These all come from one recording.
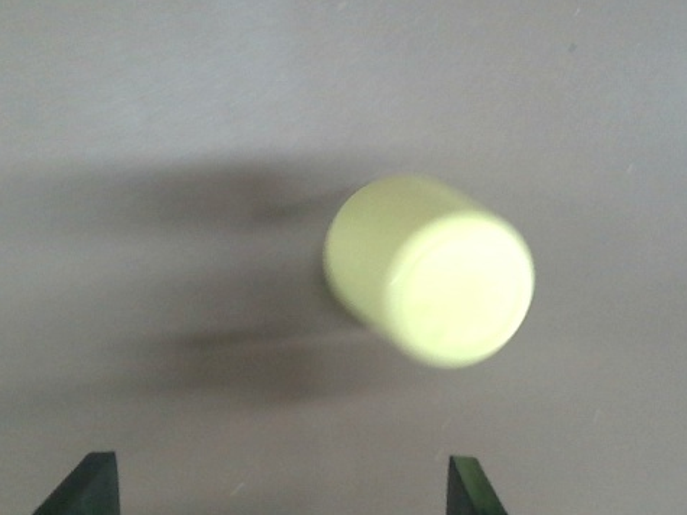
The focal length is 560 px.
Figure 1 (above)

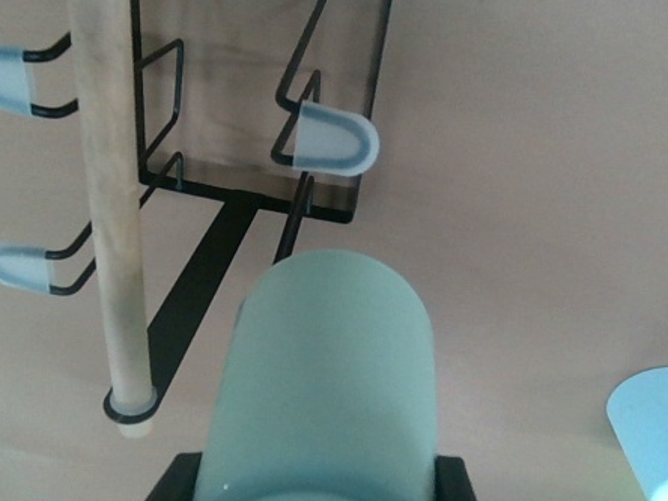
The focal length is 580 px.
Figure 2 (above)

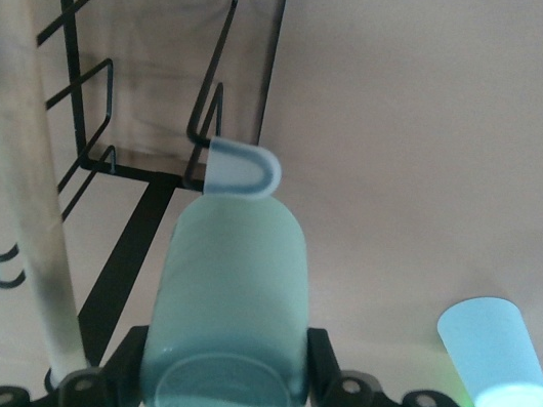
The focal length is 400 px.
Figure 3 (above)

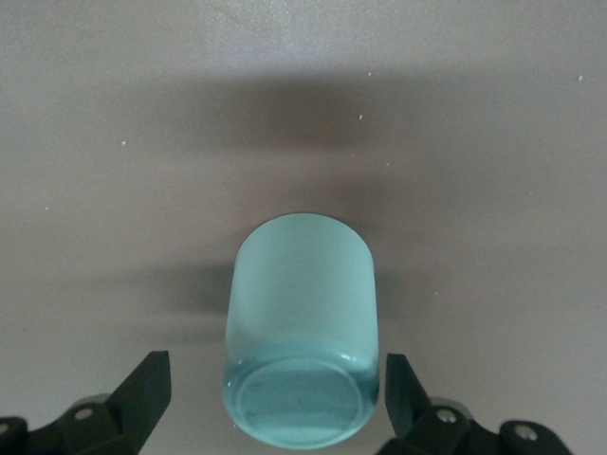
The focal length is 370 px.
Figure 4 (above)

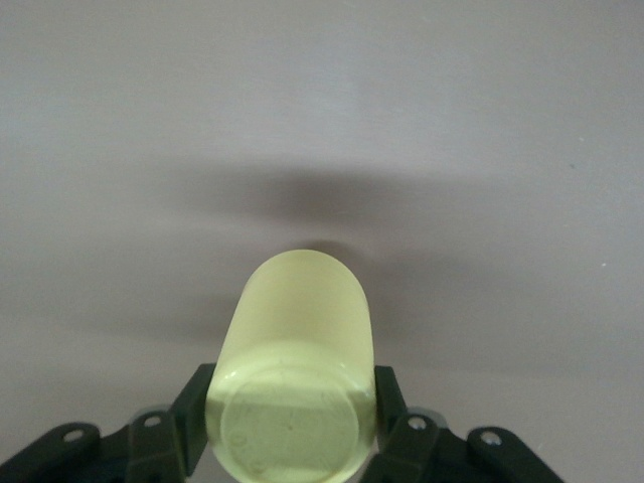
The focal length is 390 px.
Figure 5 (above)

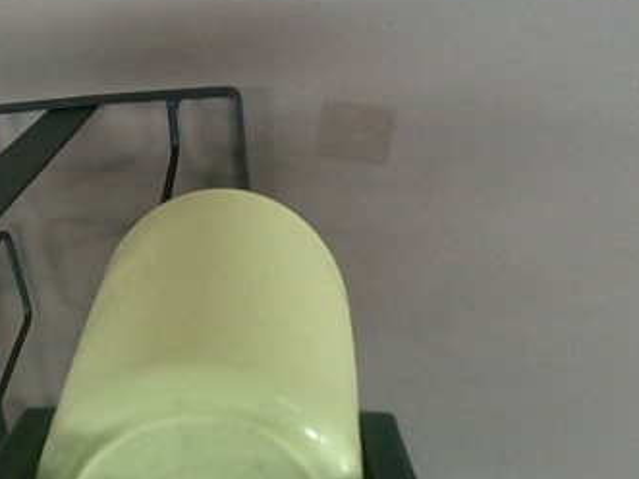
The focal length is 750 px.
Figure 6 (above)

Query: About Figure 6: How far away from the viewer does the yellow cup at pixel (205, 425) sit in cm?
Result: Roughly 12.1 centimeters.
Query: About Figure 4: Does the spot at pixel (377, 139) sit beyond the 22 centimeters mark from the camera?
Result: No.
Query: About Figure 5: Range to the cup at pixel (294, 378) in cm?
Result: Roughly 11.9 centimeters.
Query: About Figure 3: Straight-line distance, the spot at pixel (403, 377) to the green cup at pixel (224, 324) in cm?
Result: Roughly 41.6 centimeters.
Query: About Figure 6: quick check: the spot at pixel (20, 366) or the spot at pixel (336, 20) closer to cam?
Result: The spot at pixel (336, 20).
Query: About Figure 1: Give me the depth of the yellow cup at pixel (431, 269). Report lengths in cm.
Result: Roughly 19.7 centimeters.
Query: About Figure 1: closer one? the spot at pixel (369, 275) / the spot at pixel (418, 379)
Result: The spot at pixel (369, 275).
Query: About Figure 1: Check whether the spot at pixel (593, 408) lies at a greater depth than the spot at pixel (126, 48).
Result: Yes.
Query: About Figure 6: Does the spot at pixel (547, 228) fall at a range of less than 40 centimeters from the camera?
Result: Yes.
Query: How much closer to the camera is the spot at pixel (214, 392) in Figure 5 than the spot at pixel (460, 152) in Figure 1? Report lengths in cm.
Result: 15.3 centimeters.
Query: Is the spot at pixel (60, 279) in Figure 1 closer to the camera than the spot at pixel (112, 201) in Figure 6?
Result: Yes.
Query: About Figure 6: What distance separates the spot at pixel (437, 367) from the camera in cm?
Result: Roughly 35.1 centimeters.
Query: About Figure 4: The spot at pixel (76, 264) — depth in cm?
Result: Roughly 20.2 centimeters.
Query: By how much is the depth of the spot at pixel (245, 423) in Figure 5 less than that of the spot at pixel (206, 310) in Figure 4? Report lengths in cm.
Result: 9.2 centimeters.
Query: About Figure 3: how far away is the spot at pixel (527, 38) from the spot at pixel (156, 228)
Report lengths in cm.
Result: Roughly 25.6 centimeters.
